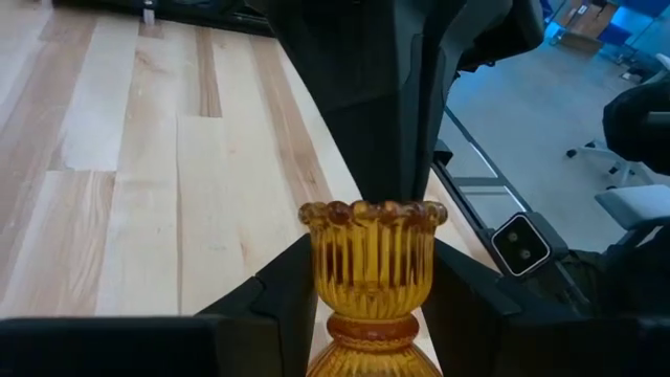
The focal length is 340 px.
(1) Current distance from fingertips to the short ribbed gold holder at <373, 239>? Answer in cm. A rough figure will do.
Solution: Close to 3 centimeters.
